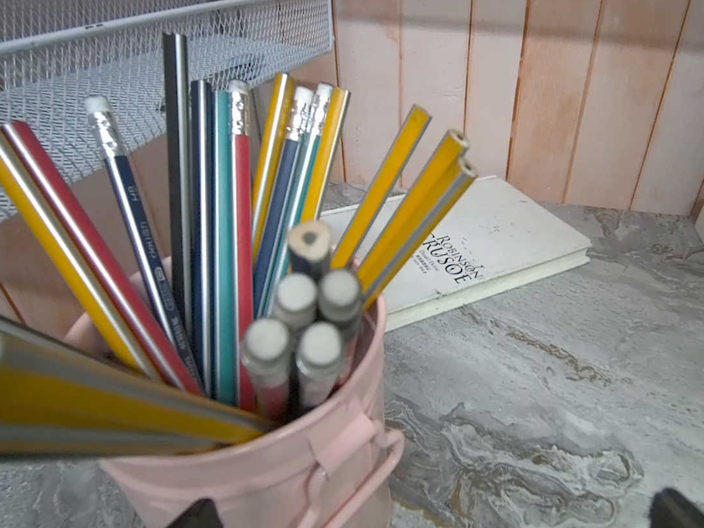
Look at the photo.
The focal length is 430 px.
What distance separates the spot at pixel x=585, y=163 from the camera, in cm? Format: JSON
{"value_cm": 41.8}
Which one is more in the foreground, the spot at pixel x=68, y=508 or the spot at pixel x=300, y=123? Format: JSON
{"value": "spot at pixel x=300, y=123"}
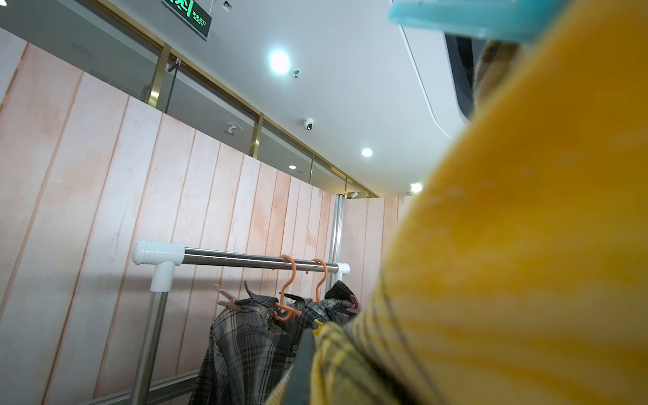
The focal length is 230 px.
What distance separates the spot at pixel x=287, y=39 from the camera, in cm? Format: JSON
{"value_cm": 142.4}
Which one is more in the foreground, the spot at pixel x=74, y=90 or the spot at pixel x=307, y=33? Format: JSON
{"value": "spot at pixel x=74, y=90"}
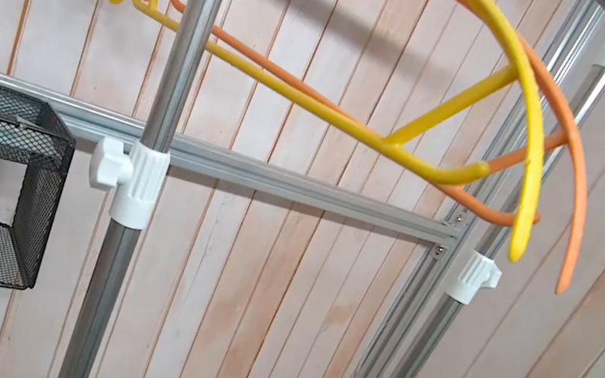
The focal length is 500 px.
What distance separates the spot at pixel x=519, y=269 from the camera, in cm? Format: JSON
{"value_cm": 86.8}
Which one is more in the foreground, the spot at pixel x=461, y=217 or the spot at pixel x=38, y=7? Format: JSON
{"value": "spot at pixel x=38, y=7"}
